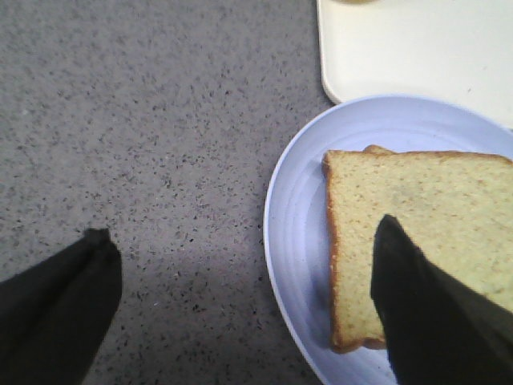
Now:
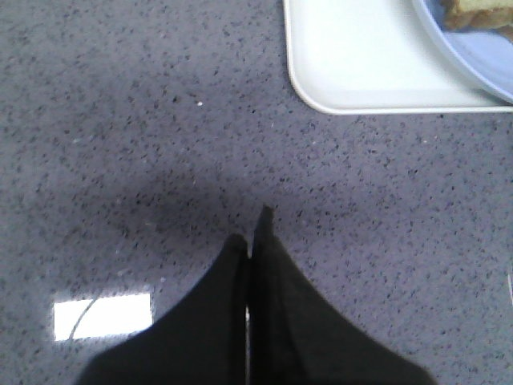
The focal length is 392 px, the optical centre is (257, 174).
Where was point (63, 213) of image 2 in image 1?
[117, 158]
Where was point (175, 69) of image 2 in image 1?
[229, 71]
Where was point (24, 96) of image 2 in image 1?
[106, 73]
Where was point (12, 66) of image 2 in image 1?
[102, 54]
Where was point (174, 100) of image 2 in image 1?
[225, 91]
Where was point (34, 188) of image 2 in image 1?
[97, 136]
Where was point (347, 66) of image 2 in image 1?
[371, 85]
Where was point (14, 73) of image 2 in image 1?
[102, 58]
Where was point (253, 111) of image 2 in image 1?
[291, 106]
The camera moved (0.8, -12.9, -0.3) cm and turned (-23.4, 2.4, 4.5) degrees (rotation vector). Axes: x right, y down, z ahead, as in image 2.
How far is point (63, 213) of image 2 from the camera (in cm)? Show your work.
Match in image 1: (117, 158)
Lens distortion: small
With the camera's turn undone = (117, 158) rotated by (23.4, -2.4, -4.5) degrees = (75, -3)
Disparity in y = -3 - 213 = -216 px
Pixels from centre = -3 - 174 = -177 px
Depth = (focal length * move down - pixels from centre * move ahead) / disparity = (392 * (-12.9) - (-177) * (-0.3)) / (-216) = (-5056.8 - 53.1) / (-216) = -5109.9 / (-216) = 23.7 cm
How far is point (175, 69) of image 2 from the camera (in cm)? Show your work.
Match in image 1: (229, 71)
Lens distortion: small
With the camera's turn undone = (229, 71) rotated by (23.4, -2.4, -4.5) degrees = (187, -130)
Disparity in y = -130 - 69 = -199 px
Pixels from centre = -130 - 174 = -304 px
Depth = (focal length * move down - pixels from centre * move ahead) / disparity = (392 * (-12.9) - (-304) * (-0.3)) / (-199) = (-5056.8 - 91.2) / (-199) = -5148 / (-199) = 25.9 cm
